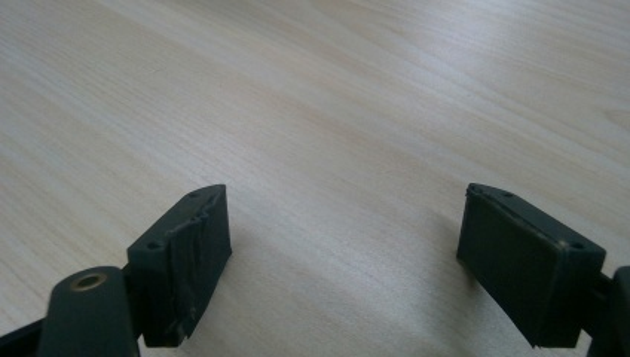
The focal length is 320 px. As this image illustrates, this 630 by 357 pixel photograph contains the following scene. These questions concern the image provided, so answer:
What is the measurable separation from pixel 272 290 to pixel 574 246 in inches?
2.96

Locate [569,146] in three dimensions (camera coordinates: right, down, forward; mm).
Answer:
(98, -13, 122)

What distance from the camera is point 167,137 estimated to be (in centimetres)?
12.5

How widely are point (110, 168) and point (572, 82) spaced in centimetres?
19.1

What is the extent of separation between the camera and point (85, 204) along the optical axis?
11.2cm

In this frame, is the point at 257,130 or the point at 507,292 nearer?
the point at 507,292

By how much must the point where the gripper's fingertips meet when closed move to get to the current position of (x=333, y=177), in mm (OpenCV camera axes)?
(-2, -9, 4)

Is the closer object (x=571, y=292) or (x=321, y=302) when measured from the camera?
(x=571, y=292)

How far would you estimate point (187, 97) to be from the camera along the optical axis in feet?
0.440

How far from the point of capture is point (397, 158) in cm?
12.0

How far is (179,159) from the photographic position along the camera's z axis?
12.0 cm

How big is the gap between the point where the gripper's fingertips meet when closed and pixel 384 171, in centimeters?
2.0

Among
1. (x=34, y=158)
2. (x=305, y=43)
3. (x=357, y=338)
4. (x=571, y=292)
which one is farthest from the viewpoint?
(x=305, y=43)

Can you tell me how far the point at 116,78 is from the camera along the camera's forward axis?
0.459 ft

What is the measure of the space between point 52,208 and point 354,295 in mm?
107

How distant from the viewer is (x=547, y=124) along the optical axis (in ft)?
0.417

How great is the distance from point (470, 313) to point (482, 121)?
0.242ft

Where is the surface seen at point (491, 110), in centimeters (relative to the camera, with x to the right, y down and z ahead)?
(7.2, -2.8, 13.0)

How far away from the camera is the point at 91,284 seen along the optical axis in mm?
61

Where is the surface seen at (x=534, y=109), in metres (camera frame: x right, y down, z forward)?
(0.090, -0.029, 0.131)

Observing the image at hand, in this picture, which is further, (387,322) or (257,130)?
(257,130)

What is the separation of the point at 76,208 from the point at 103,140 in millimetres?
29

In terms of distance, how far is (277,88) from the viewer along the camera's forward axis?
0.447 feet

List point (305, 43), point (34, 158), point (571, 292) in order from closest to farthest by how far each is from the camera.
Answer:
point (571, 292), point (34, 158), point (305, 43)

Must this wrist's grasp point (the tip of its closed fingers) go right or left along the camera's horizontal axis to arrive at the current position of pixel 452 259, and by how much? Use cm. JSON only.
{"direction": "right", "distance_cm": 3.5}

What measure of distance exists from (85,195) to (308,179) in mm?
79

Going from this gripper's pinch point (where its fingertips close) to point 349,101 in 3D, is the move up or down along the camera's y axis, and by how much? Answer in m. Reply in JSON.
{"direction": "up", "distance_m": 0.040}
